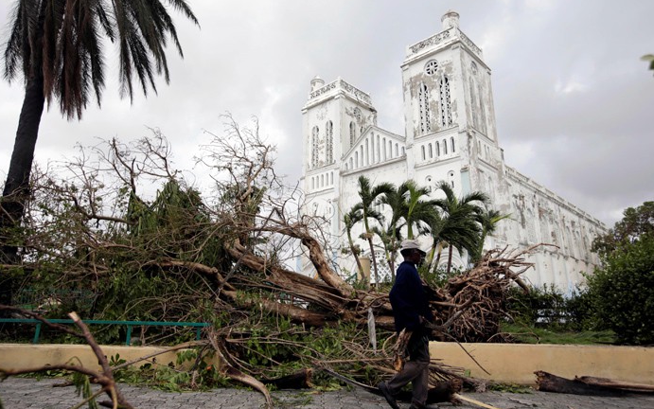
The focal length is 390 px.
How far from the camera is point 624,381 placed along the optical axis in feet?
16.8

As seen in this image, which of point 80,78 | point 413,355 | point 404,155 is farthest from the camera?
point 404,155

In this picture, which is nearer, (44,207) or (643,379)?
(643,379)

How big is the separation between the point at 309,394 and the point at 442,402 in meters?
1.45

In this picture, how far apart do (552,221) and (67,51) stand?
3513 centimetres

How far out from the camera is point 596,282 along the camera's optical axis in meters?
6.46

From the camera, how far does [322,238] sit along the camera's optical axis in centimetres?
760

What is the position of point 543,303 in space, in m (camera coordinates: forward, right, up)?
(10.50, 5.80, -2.65)

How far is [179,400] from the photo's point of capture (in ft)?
13.2

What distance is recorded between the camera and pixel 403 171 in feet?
83.0

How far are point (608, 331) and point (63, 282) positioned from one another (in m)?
10.2

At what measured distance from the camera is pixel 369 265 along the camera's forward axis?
15569 millimetres

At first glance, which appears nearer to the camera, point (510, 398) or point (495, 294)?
point (510, 398)

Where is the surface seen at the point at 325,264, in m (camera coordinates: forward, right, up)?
(6.98, -0.03, -1.08)

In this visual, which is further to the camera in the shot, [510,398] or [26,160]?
[26,160]

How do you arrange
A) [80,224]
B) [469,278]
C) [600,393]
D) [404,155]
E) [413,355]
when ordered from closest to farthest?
[413,355] < [600,393] < [469,278] < [80,224] < [404,155]

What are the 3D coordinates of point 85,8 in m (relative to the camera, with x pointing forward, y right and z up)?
(7.83, -4.83, 3.91)

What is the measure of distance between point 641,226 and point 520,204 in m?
10.9

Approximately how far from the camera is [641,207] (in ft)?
102

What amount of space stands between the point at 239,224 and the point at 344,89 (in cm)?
2478

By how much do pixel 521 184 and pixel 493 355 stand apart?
26.2 metres

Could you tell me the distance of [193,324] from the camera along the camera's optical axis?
17.7 feet

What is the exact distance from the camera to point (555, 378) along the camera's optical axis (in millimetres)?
4914
